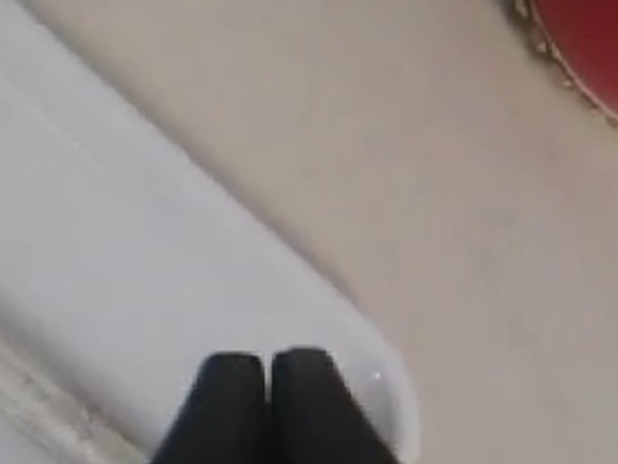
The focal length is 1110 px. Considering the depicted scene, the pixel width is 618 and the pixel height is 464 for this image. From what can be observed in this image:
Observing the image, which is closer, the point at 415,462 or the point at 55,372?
the point at 55,372

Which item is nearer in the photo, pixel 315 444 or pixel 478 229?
pixel 315 444

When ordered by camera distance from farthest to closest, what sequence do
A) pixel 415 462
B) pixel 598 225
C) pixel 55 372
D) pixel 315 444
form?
pixel 598 225
pixel 415 462
pixel 55 372
pixel 315 444

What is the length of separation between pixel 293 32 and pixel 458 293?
0.283 ft

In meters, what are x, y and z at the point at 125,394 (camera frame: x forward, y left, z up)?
(0.268, 0.044, -0.039)

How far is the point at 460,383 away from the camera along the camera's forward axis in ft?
1.031

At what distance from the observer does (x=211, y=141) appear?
288 millimetres

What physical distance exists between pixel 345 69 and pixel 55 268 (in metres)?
0.100

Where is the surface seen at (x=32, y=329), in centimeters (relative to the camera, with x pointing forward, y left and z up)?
(26.0, 6.4, -2.3)

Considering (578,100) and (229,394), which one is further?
(578,100)

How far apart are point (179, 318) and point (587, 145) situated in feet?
0.476

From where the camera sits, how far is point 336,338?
0.965 ft

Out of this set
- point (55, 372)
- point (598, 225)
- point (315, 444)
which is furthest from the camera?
point (598, 225)

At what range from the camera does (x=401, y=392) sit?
299mm

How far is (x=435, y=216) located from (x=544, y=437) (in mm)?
69

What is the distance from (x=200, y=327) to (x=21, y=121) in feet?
0.220

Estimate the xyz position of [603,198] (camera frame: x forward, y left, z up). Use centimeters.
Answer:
(34.8, -9.0, 1.1)

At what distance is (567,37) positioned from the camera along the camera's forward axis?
32.2 cm

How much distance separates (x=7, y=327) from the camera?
0.844 ft

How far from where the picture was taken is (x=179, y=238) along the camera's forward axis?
27.9cm

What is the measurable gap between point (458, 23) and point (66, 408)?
6.29 inches

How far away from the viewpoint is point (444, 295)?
1.036ft

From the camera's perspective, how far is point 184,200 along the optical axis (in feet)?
0.918
